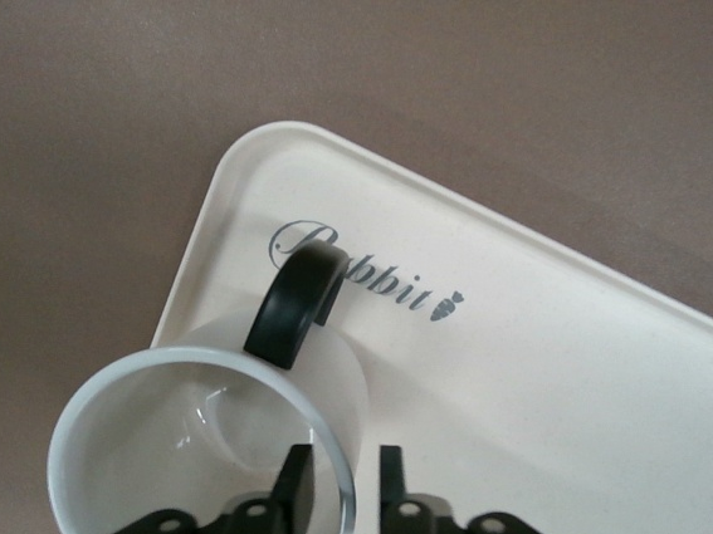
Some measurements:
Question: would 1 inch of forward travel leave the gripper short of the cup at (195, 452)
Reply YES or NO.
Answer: YES.

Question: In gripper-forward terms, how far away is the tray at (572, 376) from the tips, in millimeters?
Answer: 49

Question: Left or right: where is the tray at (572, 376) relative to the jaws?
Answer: right

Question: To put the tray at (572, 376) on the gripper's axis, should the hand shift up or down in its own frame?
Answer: up

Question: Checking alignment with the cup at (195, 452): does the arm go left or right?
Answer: left

